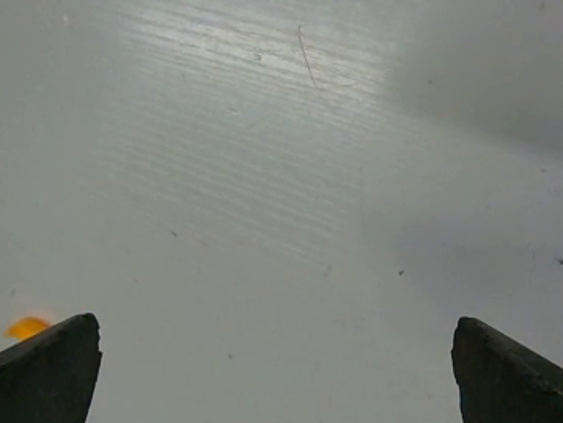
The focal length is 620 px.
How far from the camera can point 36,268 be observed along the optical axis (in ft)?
1.121

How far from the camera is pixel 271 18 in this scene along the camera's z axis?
0.725ft

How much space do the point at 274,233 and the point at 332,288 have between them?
0.110 ft

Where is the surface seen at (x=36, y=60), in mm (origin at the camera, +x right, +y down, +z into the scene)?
(-107, -66, 277)

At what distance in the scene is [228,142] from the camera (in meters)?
0.250

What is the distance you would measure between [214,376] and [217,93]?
0.491 feet

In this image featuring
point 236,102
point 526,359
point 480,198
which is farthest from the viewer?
point 236,102

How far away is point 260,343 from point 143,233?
0.248 ft

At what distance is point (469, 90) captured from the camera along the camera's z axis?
0.201m

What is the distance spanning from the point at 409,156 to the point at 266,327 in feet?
0.365

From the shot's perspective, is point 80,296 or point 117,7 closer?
point 117,7

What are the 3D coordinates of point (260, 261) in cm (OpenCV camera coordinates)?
(-0.9, 2.2, 26.9)

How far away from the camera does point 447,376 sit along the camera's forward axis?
25.1 cm

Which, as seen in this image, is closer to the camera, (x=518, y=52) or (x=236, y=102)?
(x=518, y=52)

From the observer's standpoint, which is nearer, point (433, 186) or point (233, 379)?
point (433, 186)

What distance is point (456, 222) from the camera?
0.727 feet

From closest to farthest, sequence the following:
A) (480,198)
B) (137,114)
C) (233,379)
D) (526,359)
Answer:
(526,359)
(480,198)
(137,114)
(233,379)

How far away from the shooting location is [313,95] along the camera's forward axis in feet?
0.741

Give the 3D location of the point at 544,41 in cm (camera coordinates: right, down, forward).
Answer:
(7.9, -5.1, 18.5)

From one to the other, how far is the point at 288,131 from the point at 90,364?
12.3cm

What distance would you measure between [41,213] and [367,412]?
191 millimetres

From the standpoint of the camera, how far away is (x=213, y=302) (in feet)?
0.960

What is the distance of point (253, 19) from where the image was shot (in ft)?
0.735
